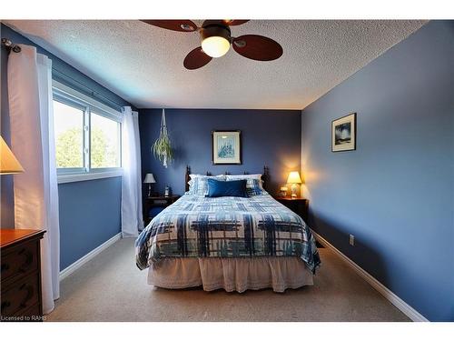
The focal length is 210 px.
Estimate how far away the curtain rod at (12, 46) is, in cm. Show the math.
Opposite edges: (1, 39), (20, 51)
Actual size: about 17.7 cm
Apparent size = sqrt((20 - 1)^2 + (51 - 39)^2) = 22 px
Distance from the camera = focal length * actual size / apparent size = 210 * 17.7 / 22 = 169.0 cm
